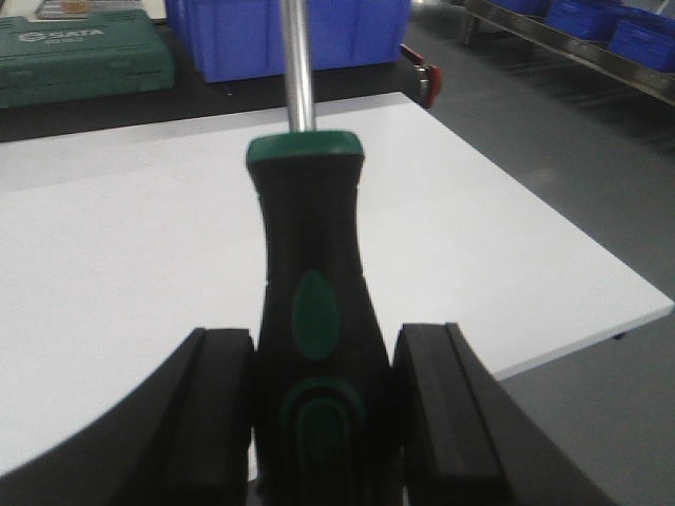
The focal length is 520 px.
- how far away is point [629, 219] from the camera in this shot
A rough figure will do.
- 209 cm.
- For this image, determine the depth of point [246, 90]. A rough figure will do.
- 103 cm.
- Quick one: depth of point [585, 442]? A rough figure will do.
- 130 cm.
